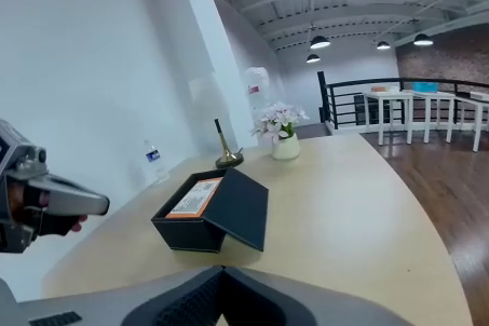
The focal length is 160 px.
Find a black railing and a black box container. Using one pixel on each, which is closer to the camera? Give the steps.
Black railing: pixel (361, 119), depth ~ 292.5 cm
Black box container: pixel (235, 211), depth ~ 31.0 cm
Compare the depths: 31.0 < 292.5
Answer: black box container
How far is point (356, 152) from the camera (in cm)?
47.0
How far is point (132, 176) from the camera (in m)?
0.751
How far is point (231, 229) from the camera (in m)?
0.272
